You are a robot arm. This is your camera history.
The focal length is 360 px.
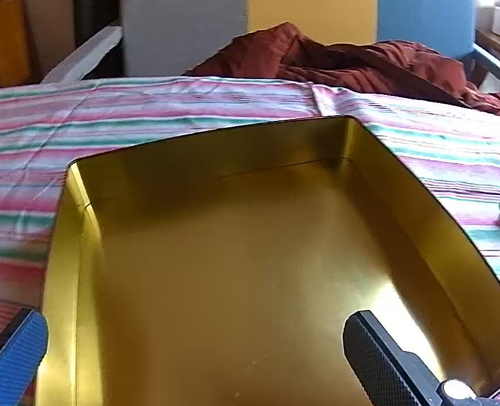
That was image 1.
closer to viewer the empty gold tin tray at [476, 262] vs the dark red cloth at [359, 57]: the empty gold tin tray
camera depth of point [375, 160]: 0.321 m
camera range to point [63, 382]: 0.170 m
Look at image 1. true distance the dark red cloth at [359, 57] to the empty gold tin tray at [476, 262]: 0.526 m
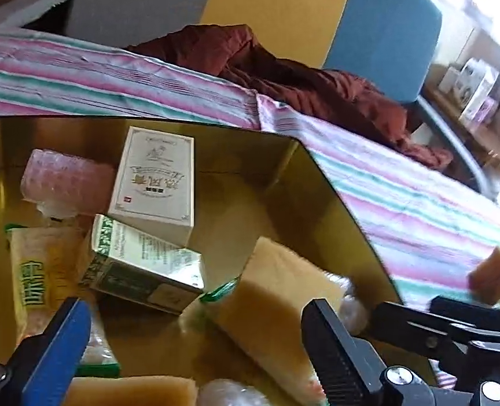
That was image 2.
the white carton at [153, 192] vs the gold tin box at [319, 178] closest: the white carton
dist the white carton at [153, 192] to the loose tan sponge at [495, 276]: 0.446 m
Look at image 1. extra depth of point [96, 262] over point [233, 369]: 0.061 m
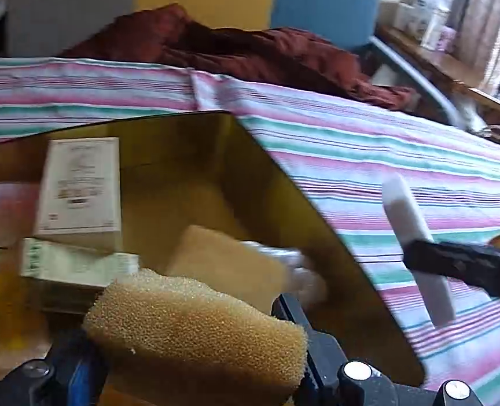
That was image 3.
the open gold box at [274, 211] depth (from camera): 0.297 m
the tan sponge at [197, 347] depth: 0.080 m
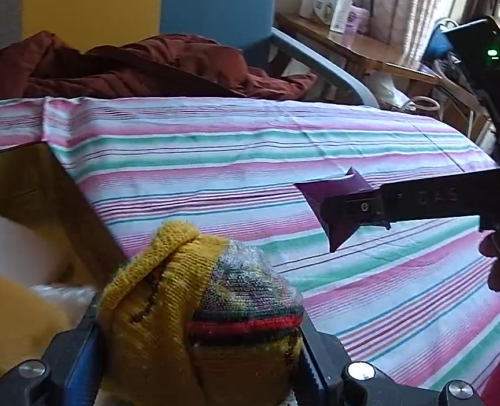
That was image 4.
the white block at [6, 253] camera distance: 0.209 m
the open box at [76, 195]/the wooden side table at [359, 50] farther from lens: the wooden side table
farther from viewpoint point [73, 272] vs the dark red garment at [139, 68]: the dark red garment at [139, 68]
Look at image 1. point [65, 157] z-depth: 0.384 m
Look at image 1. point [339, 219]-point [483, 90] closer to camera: point [339, 219]
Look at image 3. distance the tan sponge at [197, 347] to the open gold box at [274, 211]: 0.221 m
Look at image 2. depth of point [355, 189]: 0.436 m
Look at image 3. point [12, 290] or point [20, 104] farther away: point [20, 104]
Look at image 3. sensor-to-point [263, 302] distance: 0.181 m
